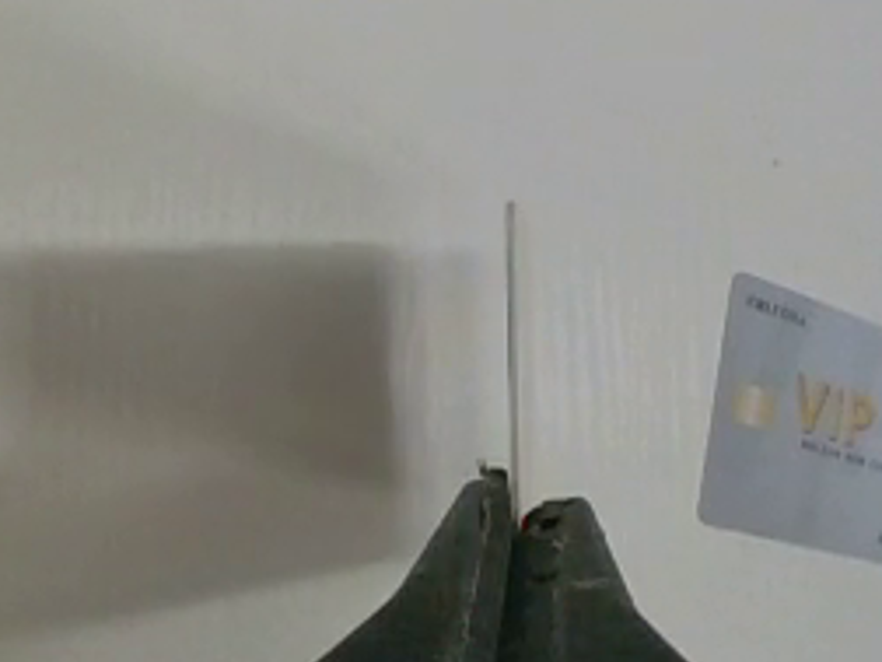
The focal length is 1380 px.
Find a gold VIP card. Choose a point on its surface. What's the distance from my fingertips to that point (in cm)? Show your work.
Where the fingertips would meet: at (542, 529), depth ≈ 14.9 cm
Gold VIP card: at (838, 429), depth ≈ 30.6 cm
Forward = object depth - fingertip depth = 30.6 - 14.9 = 15.7 cm
Right of the fingertips ≈ 5.9 cm
Down from the fingertips ≈ -0.3 cm
Straight-line distance = √(forward² + right² + down²) = √(15.7² + 5.9² + (-0.3)²) = 16.8 cm
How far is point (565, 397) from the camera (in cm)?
25.7
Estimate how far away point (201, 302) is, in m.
0.21
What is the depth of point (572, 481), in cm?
25.7
